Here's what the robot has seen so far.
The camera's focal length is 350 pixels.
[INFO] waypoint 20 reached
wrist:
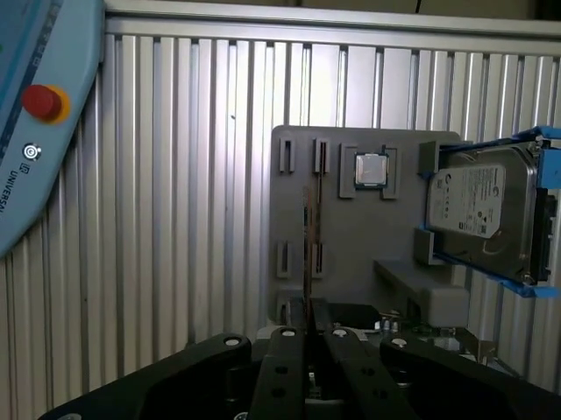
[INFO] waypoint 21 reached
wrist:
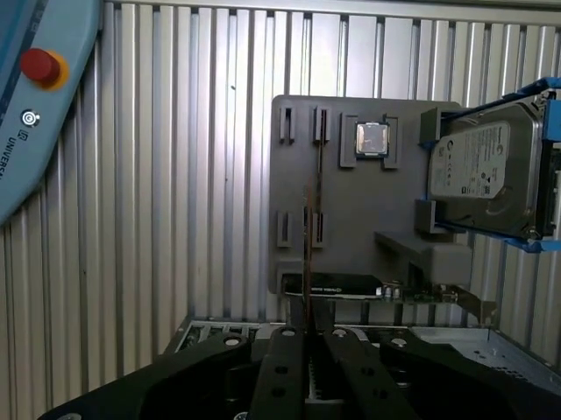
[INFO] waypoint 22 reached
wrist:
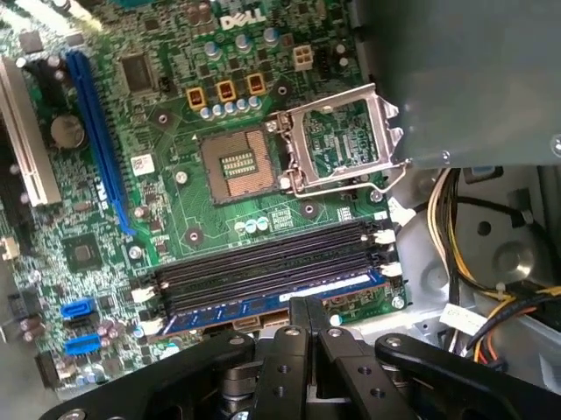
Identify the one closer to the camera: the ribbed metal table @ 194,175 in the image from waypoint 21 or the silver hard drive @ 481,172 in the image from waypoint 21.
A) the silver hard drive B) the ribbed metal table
A) the silver hard drive
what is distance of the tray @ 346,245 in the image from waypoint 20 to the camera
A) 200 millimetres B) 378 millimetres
B) 378 millimetres
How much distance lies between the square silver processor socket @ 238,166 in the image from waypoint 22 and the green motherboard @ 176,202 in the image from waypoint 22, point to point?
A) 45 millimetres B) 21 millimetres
A) 45 millimetres
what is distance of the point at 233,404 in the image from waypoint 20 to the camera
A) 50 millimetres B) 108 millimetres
B) 108 millimetres
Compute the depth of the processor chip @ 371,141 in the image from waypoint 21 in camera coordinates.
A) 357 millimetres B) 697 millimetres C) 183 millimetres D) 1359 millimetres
A) 357 millimetres
